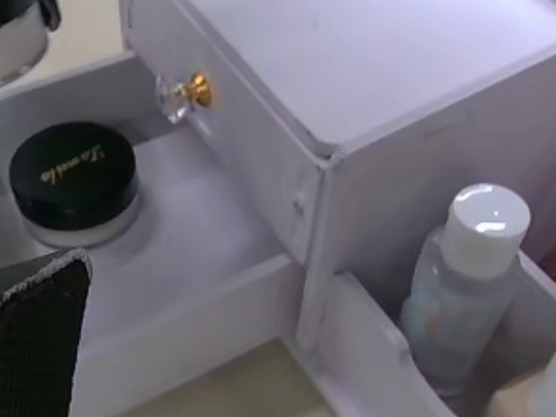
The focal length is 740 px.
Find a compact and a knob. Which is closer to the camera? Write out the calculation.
Compact: at (74, 182), depth ≈ 30.3 cm
Knob: at (191, 95), depth ≈ 27.3 cm
Depths: 27.3 < 30.3
Closer to the camera: knob
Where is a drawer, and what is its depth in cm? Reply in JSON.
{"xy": [262, 157], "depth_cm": 24.9}
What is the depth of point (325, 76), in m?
0.24
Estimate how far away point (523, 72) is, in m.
0.24
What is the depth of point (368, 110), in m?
0.23
